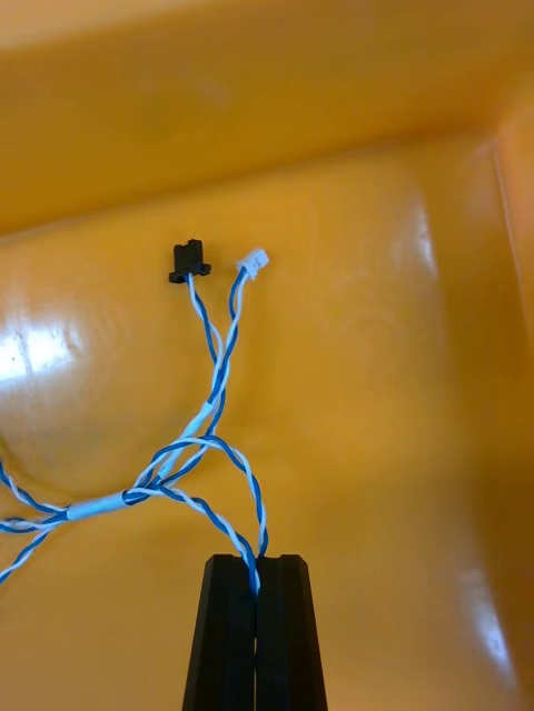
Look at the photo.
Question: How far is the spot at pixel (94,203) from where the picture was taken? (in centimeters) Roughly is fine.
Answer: I'd say 12 cm.

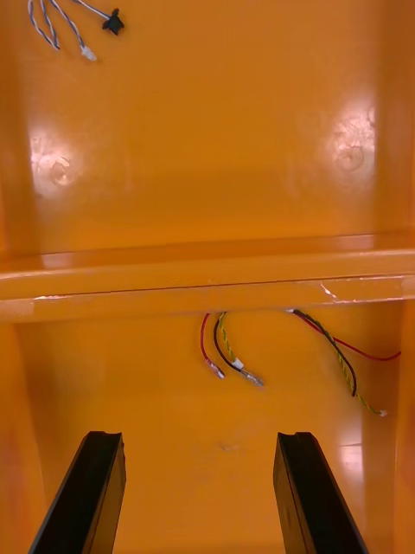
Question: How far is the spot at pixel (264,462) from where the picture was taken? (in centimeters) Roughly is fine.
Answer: I'd say 28 cm.

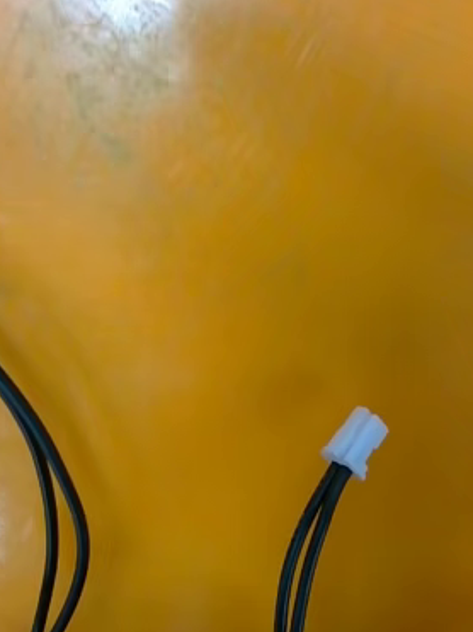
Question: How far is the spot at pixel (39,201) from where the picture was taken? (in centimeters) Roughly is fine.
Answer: I'd say 9 cm.

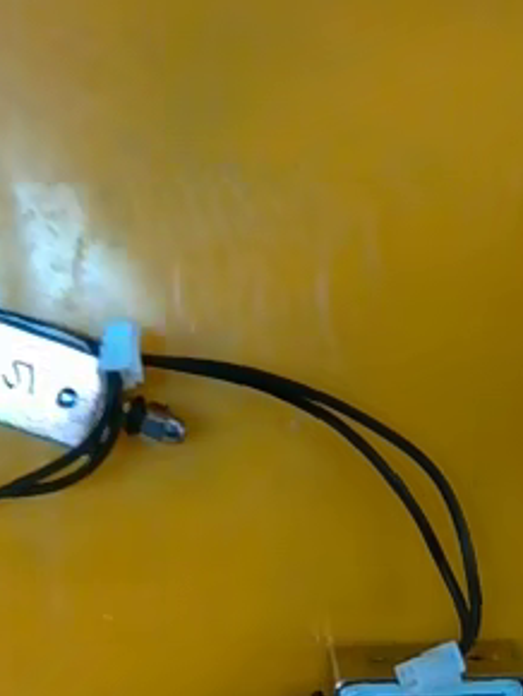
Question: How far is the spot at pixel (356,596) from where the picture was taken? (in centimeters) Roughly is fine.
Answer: I'd say 15 cm.

